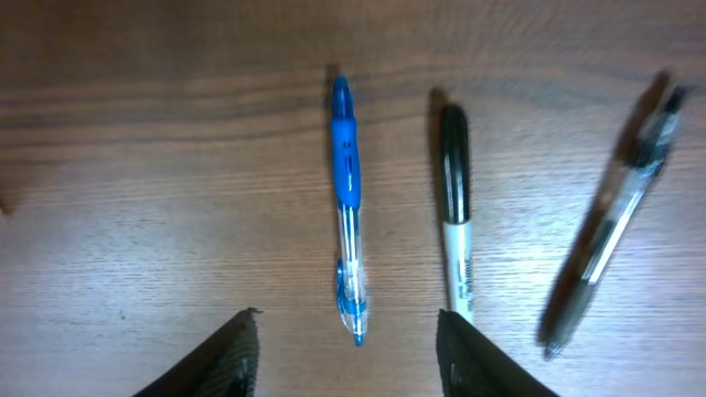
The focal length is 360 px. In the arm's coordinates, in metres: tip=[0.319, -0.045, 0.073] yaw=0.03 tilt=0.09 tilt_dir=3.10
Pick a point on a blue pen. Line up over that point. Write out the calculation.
Blue pen: pixel (351, 293)
Spot straight below the gripper: (366, 199)
Offset right in the image ≈ -0.006 m
Offset up in the image ≈ -0.053 m
Image right, in the arm's axes = (cos(yaw), sin(yaw)) = (cos(0.03), sin(0.03)) = (1.000, 0.030)
Image up, in the arm's axes = (-sin(yaw), cos(yaw)) = (-0.030, 1.000)
Move = offset right × image right + offset up × image up = -0.006 × (1.000, 0.030) + (-0.053) × (-0.030, 1.000) = (-0.004, -0.053) m
Target = tip + move = (0.319, -0.045) + (-0.004, -0.053) = (0.315, -0.098) m
Length of the move = √((-0.004)² + (-0.053)²) = 0.053 m
Already lined up (within 0.02 m)? 0.053 ≥ 0.02, so no
